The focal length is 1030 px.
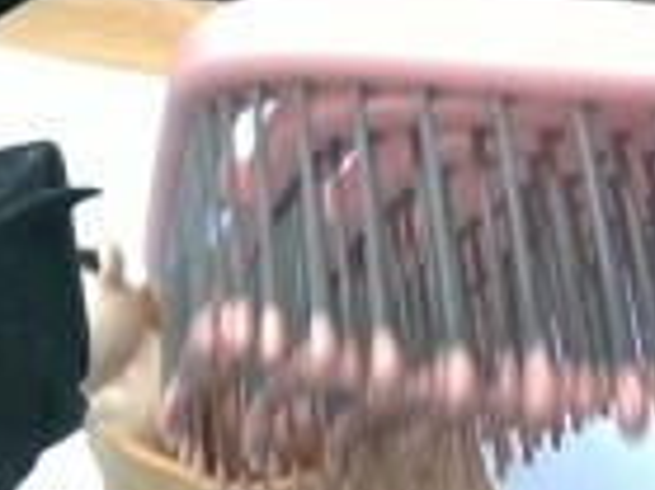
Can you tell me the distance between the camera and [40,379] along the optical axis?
0.088m

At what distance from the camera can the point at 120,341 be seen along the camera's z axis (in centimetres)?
20.1

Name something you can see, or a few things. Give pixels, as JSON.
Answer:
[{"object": "brush", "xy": [563, 223]}]

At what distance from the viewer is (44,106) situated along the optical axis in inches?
18.91

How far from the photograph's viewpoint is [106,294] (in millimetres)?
198

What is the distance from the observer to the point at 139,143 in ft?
1.430
